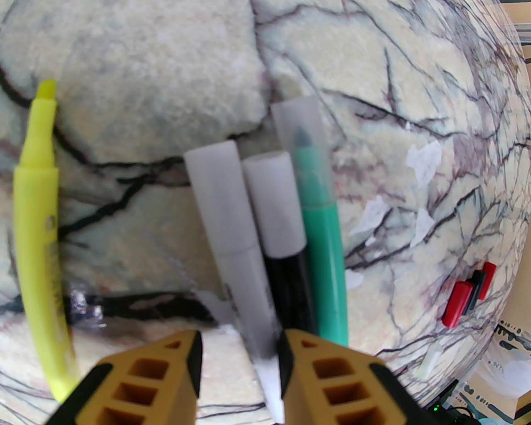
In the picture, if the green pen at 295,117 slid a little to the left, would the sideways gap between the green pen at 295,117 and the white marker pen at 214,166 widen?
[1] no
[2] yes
[1]
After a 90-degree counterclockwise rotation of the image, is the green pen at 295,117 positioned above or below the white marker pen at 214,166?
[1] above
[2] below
[1]
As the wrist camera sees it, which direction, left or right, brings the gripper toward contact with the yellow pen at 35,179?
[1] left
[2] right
[1]
